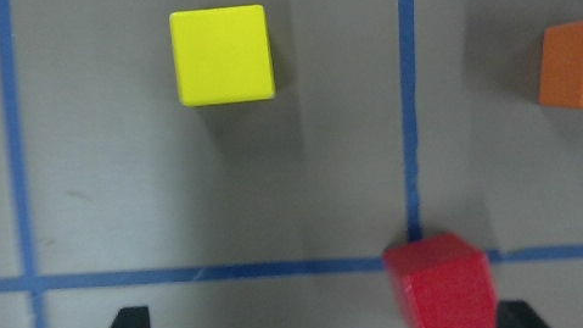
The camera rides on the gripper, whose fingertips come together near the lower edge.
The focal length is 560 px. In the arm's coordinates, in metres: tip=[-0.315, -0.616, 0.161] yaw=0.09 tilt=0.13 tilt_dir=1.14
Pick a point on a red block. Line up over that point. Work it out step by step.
Red block: at (439, 276)
Where the gripper would land: (276, 207)
Error right in the picture ~ 0.087 m
Error up in the picture ~ -0.032 m
Picture right, in the arm's axes = (cos(yaw), sin(yaw)) = (cos(0.09), sin(0.09)) = (0.996, 0.090)
Picture up, in the arm's axes = (-sin(yaw), cos(yaw)) = (-0.090, 0.996)
Move = error right * picture right + error up * picture up = 0.087 * (0.996, 0.090) + (-0.032) * (-0.090, 0.996) = (0.090, -0.024) m
Target = tip + move = (-0.315, -0.616) + (0.090, -0.024) = (-0.225, -0.640) m
Length of the move = sqrt(0.090**2 + (-0.024)**2) = 0.093 m
Lined up before the move (within 0.02 m)? 0.093 >= 0.02, so no
